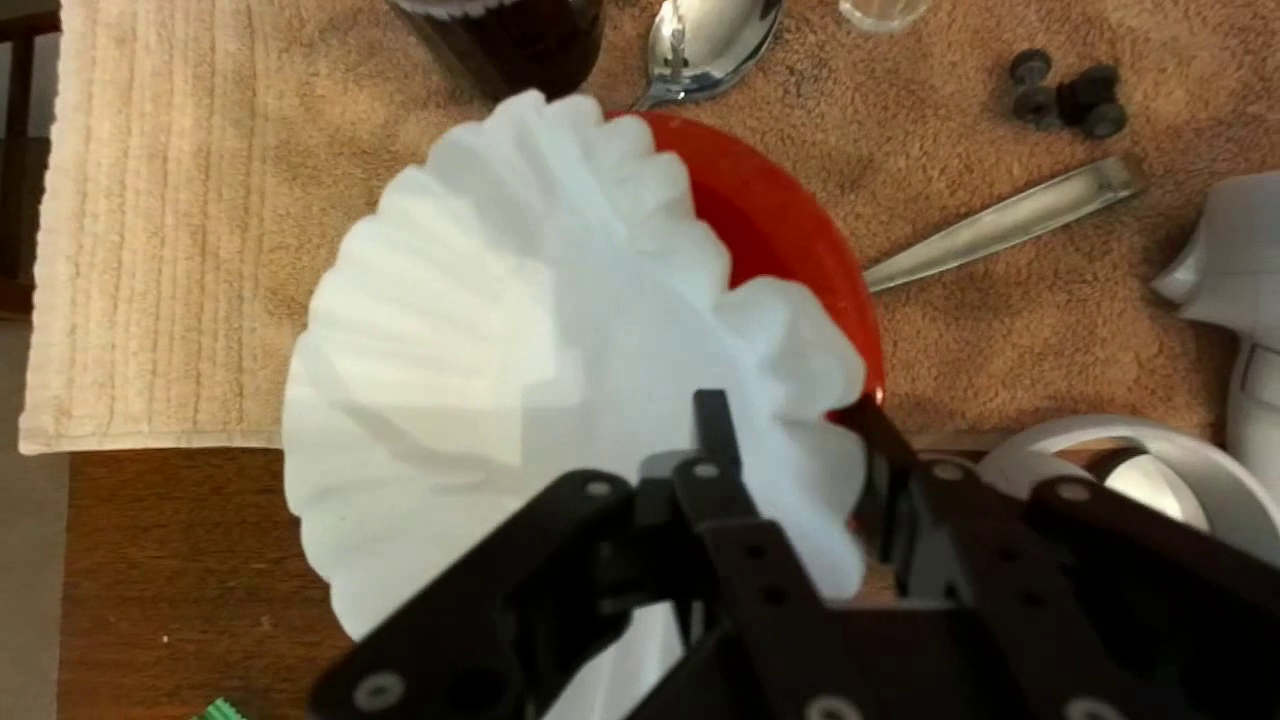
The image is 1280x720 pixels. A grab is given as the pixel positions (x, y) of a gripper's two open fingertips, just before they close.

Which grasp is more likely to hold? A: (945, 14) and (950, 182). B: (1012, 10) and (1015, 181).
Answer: B

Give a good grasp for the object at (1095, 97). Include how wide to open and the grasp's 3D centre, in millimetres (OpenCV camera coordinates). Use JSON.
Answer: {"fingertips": [[958, 65], [1170, 138]], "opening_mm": 76, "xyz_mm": [149, -94, 263]}

